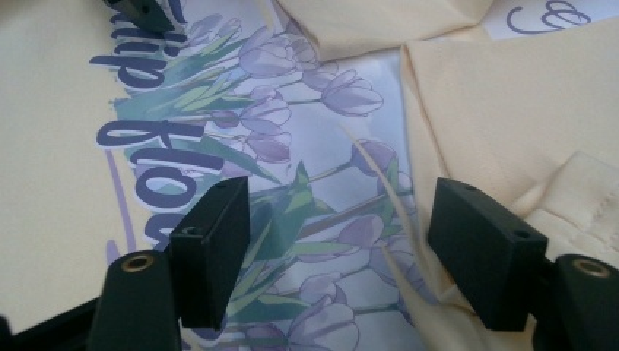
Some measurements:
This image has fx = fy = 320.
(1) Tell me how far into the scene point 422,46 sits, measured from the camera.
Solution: 14.3 centimetres.
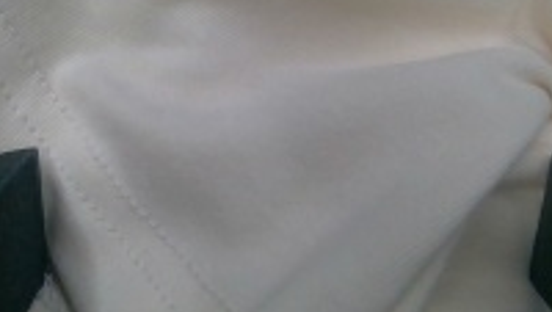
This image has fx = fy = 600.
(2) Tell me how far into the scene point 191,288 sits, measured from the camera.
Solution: 8.6 centimetres.
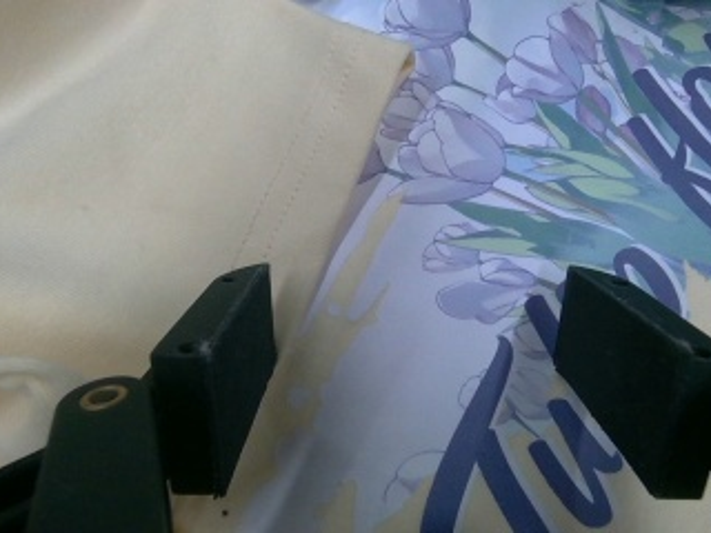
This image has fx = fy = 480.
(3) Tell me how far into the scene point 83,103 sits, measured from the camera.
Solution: 11.3 centimetres.
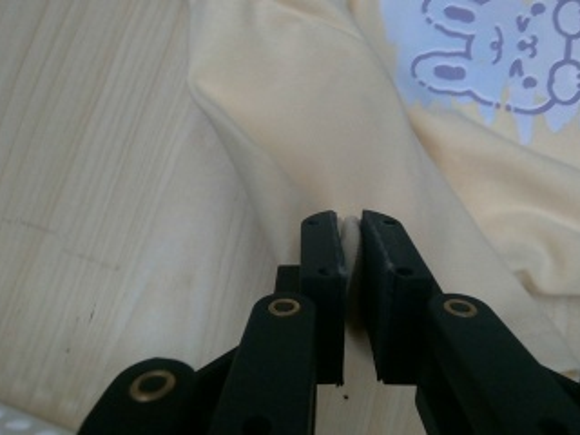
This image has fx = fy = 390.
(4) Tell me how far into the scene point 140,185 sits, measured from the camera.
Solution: 20.1 centimetres.
